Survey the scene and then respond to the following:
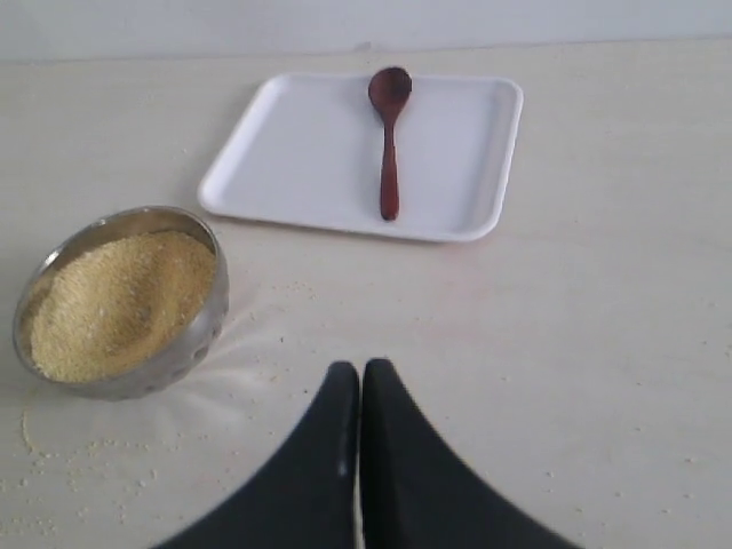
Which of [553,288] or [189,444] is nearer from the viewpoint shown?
[189,444]

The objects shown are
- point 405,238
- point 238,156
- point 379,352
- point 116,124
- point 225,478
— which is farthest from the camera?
point 116,124

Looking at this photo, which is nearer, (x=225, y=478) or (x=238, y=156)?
(x=225, y=478)

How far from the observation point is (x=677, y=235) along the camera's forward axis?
397 mm

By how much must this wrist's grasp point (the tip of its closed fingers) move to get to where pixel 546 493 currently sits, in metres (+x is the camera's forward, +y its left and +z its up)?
(0.189, -0.099, -0.100)

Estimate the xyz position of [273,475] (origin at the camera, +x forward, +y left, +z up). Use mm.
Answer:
(75, 12, -30)

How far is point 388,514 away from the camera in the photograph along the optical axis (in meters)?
0.068

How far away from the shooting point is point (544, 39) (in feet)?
1.840

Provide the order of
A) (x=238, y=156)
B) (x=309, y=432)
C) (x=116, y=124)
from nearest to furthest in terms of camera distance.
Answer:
(x=309, y=432)
(x=238, y=156)
(x=116, y=124)

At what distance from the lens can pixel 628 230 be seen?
0.407m

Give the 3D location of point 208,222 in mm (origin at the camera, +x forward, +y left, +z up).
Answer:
(486, 134, 24)

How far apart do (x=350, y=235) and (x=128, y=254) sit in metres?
0.167

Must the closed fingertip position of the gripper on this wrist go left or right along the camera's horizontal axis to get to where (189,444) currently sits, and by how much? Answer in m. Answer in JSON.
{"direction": "left", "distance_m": 0.111}

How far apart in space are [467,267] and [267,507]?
0.355 m

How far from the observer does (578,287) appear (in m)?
0.385

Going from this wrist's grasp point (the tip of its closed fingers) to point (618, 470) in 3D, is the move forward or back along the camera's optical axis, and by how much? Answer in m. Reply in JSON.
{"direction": "forward", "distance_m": 0.190}

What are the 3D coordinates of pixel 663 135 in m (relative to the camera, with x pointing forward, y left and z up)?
(0.457, -0.241, 0.092)

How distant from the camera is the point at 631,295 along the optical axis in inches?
14.74

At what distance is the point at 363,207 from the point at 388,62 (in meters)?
0.208

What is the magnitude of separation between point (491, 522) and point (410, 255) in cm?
36.4

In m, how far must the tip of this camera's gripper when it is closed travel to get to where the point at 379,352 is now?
0.263

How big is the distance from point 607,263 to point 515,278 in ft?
0.208

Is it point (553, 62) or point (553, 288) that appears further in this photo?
point (553, 62)

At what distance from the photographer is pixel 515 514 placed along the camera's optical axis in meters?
0.067

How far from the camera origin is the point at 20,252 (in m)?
0.503

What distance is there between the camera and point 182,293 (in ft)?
1.279

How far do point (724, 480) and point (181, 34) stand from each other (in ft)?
2.134
